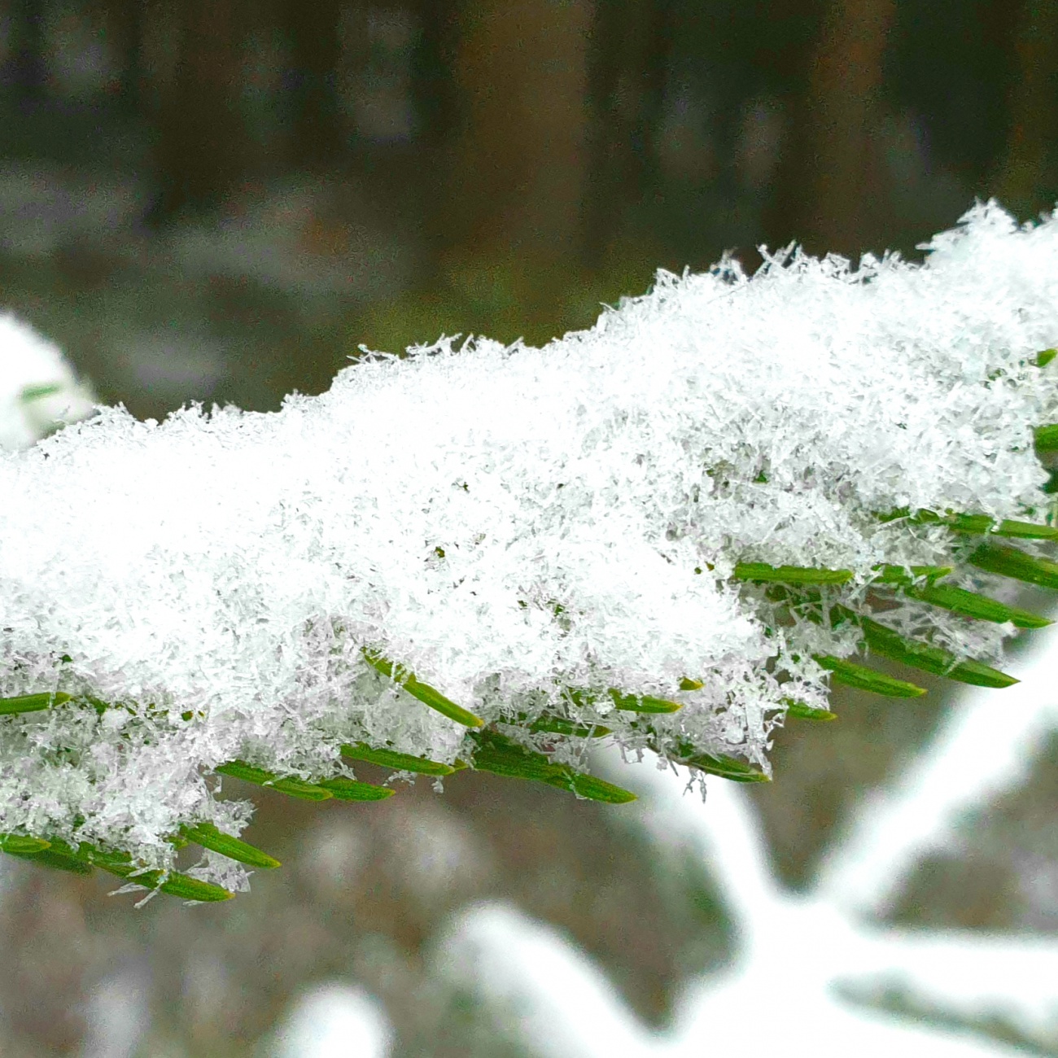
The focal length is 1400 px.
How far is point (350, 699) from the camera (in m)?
0.101
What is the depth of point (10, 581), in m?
0.097
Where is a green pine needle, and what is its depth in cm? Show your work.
Position in the image: (929, 656)
Edges: (836, 607), (1009, 686)
Apparent size = √((1009 - 836)² + (686 - 607)²) = 190 px
Actual size ≈ 1.5 cm
Distance = focal length · actual size / apparent size = 1400 · 1.5 / 190 = 11.1 cm
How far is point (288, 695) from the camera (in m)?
0.098
